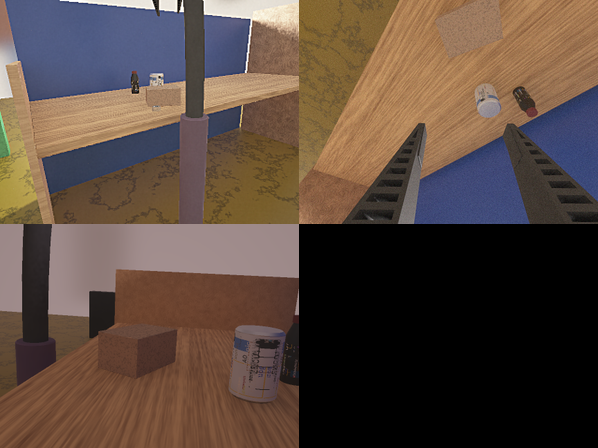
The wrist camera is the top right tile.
Find the distance between the can at (x=487, y=101) and the camera. (Unit: centimetres) A rough figure will do. Format: JSON
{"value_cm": 43}
distance from camera to the bottle at (x=525, y=101)? (Unit: centimetres) A rough figure will do. Format: JSON
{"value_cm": 45}
Judging from the image, how far is the can at (x=487, y=101) from the box at (x=470, y=26)? (Unit: centimetres) A rough figure will do. Format: JSON
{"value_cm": 21}
distance camera the spot at (x=328, y=125)
(Unit: centimetres) A rough figure will do. Format: JSON
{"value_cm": 161}
Which one's nearer, the box at (x=470, y=26) or the spot at (x=510, y=206)? Format: JSON
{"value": "box at (x=470, y=26)"}
Would you say the spot at (x=457, y=60) is behind the spot at (x=307, y=150), depth-wise, from the camera's view? Format: JSON
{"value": false}
farther from camera: the spot at (x=596, y=163) or the spot at (x=340, y=171)? Format: JSON
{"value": "spot at (x=340, y=171)"}
From this vantage point, how far off is the spot at (x=451, y=54)? (Unit: centimetres) A rough figure will do. Format: JSON
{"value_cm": 37}
